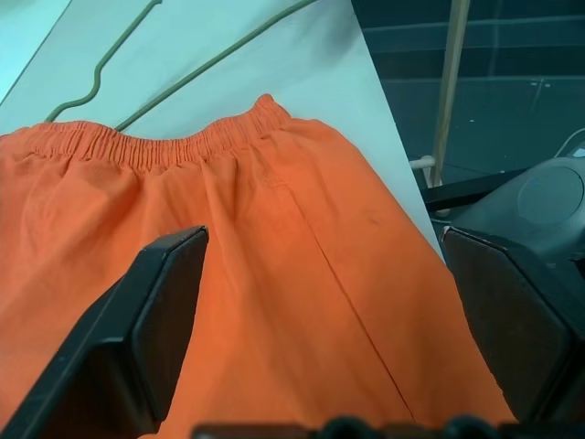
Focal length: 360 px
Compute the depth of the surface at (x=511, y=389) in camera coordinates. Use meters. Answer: It's about 0.075 meters away.
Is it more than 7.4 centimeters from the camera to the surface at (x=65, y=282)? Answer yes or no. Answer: yes
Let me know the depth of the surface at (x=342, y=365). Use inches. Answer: Roughly 5.7 inches.
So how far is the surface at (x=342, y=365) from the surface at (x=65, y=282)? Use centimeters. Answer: ~13.8 centimeters
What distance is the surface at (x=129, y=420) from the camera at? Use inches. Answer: Its depth is about 2.6 inches.
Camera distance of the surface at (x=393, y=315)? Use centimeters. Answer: I'd say 15.0 centimeters.
